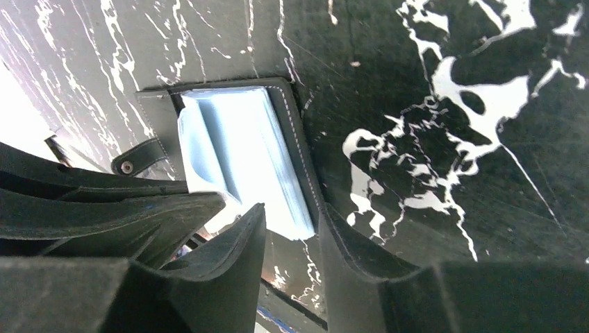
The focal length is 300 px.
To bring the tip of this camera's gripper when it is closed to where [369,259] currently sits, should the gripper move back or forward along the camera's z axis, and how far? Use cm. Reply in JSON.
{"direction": "back", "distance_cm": 7.1}

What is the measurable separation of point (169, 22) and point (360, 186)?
0.136m

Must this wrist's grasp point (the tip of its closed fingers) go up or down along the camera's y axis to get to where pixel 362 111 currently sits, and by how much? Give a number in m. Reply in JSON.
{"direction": "up", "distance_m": 0.042}

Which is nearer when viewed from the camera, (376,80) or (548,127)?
(548,127)

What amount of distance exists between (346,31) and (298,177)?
8.0 cm

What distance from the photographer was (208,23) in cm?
14.8

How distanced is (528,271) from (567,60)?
0.077 metres

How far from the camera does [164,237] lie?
0.167 meters

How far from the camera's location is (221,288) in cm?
7.1

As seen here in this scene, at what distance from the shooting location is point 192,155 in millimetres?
161

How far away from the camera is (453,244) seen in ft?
0.446

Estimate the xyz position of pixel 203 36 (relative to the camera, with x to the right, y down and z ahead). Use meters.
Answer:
(-0.048, -0.069, 0.155)

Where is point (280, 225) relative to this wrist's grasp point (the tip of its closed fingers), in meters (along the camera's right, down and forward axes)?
(-0.001, 0.017, 0.038)

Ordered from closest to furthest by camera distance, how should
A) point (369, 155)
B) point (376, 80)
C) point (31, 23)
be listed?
point (376, 80), point (369, 155), point (31, 23)

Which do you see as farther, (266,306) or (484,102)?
(266,306)

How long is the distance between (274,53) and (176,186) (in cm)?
9.1

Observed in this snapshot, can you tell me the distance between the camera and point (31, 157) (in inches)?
5.13

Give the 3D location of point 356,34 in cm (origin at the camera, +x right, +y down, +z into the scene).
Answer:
(2.2, -4.9, 10.8)

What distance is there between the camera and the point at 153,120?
0.239 m

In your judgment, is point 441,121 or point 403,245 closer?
point 441,121

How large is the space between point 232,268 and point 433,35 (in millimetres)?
92

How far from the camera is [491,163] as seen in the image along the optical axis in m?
0.105

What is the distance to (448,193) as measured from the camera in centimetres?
12.3

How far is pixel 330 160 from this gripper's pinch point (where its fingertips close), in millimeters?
34

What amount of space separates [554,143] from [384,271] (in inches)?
2.78

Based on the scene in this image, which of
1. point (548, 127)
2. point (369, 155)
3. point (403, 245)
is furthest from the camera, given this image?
point (403, 245)

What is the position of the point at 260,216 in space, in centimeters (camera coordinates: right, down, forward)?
(-1.5, 2.0, 13.1)
